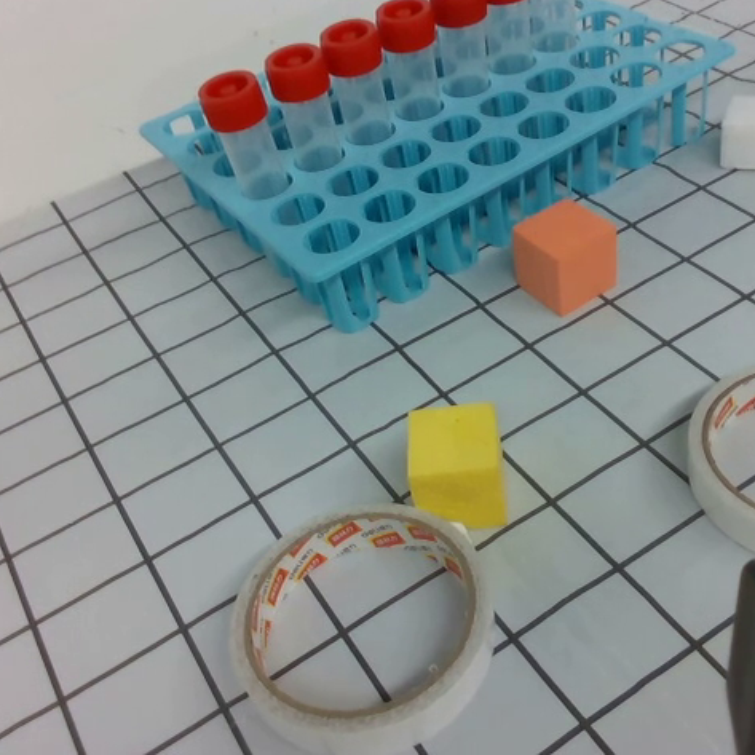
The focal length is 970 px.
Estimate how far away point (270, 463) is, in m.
0.419
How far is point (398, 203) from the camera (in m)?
0.477
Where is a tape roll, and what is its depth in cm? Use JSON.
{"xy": [382, 730], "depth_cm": 30.6}
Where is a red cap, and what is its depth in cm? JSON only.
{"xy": [297, 72], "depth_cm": 45.9}
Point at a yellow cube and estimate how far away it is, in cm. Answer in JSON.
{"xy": [457, 479], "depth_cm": 35.6}
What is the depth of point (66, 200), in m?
0.611
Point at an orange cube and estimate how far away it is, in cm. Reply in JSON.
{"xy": [567, 245], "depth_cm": 44.7}
